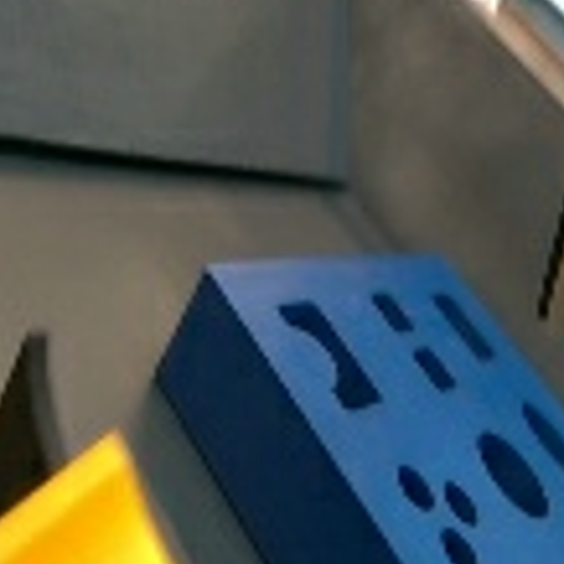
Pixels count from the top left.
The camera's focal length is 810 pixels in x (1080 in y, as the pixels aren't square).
(1) In this image, which is closer: pixel (x=126, y=168) or pixel (x=504, y=292)?
Solution: pixel (x=126, y=168)
(2) Need the camera-distance difference: pixel (x=421, y=188) minus pixel (x=194, y=488). Answer in mm.
Solution: 281 millimeters
(3) Can you tell how far pixel (x=504, y=514) is from the camera (mm)?
Solution: 360 millimeters
(4) am i right that pixel (x=90, y=494) is further from camera than pixel (x=426, y=452)
Solution: no
